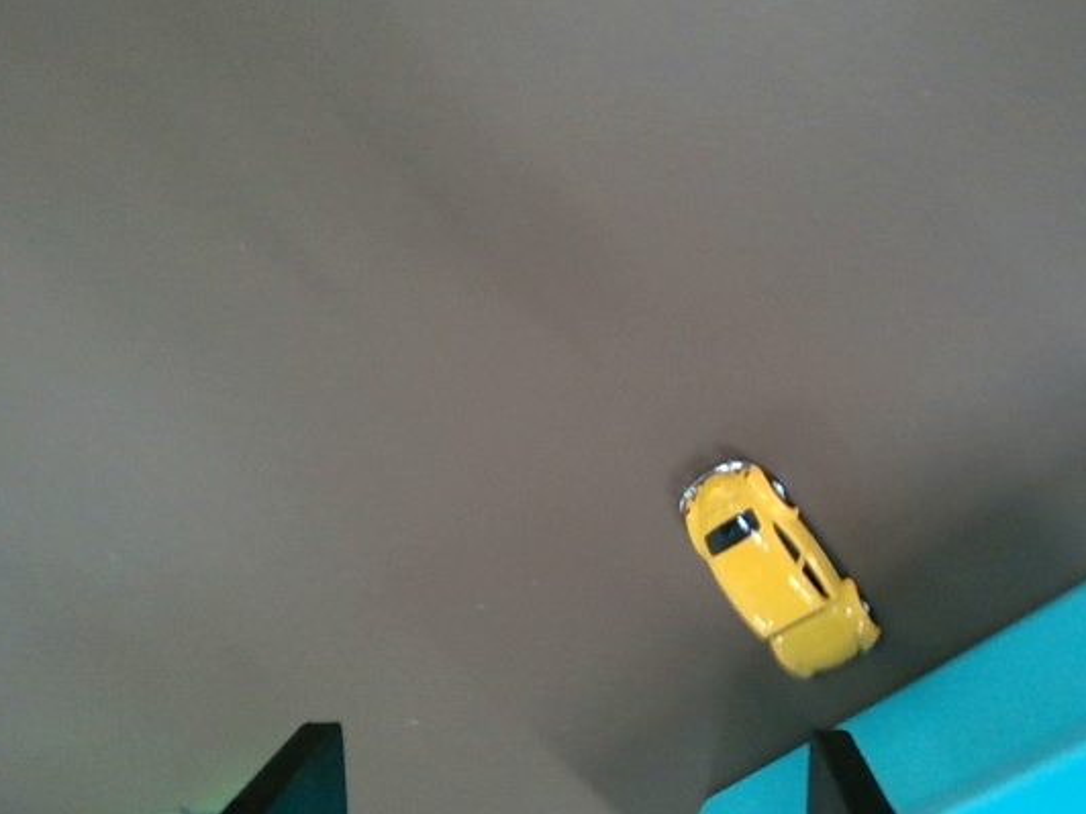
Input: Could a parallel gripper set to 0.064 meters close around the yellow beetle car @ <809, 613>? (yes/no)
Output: Yes.
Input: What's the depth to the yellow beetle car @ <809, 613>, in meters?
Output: ~0.346 meters.
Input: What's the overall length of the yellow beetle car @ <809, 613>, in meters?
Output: ~0.108 meters.
